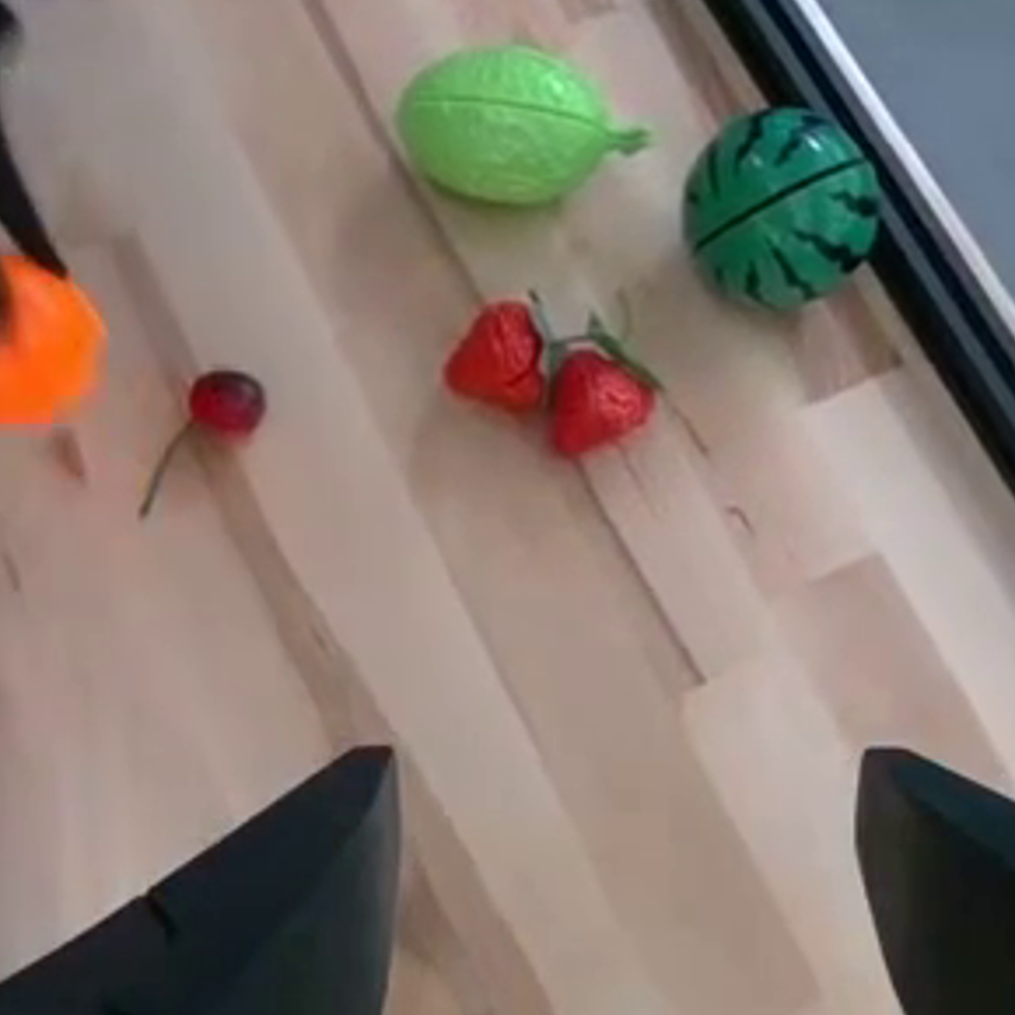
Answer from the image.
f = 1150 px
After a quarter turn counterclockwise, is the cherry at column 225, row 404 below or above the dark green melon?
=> Below
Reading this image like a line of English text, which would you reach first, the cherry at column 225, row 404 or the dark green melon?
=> The cherry
